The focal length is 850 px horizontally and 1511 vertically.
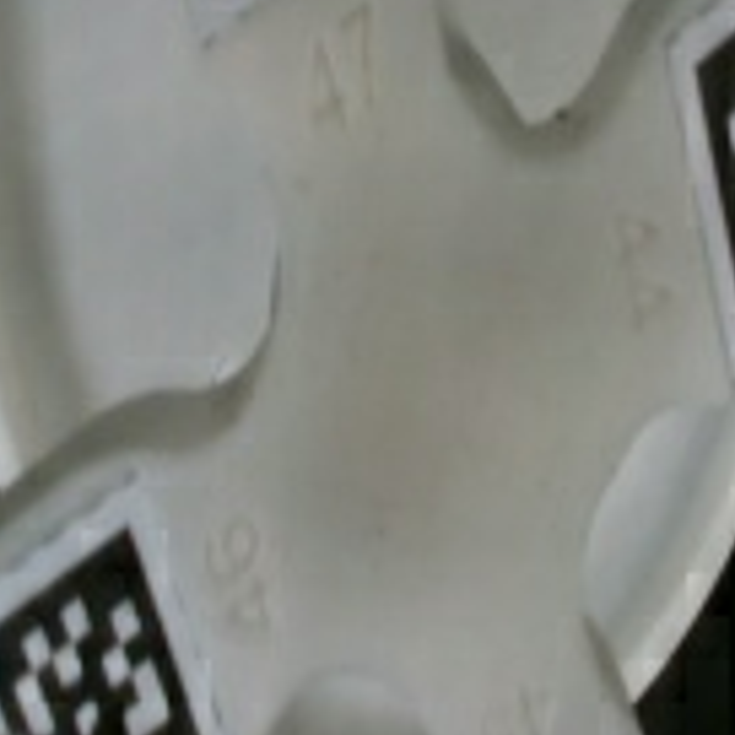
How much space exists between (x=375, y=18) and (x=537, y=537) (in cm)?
4.0

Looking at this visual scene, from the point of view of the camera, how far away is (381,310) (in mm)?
96

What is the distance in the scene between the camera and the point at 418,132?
9.2cm

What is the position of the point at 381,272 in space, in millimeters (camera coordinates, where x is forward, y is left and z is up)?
(95, -2, 6)

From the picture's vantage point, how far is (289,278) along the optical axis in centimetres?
9.5

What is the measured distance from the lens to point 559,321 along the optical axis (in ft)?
0.32

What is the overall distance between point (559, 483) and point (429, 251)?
0.02 meters

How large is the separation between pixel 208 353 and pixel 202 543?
111 millimetres

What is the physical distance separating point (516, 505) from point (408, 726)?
0.14m

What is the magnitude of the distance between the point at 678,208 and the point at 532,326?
18 millimetres

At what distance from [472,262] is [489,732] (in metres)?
0.03

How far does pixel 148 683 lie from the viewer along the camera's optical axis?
104mm

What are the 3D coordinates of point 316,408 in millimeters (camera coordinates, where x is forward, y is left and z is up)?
(98, 6, -3)

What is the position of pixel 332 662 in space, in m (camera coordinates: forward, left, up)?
(0.104, 0.004, -0.020)

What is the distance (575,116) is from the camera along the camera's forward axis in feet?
0.32

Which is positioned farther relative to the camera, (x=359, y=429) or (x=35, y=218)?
(x=35, y=218)

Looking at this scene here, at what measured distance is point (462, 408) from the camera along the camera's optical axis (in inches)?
3.87

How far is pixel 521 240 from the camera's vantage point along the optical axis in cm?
9.5

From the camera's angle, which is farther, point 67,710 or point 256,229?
point 256,229

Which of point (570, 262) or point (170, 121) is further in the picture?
point (170, 121)

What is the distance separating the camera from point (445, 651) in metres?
0.10
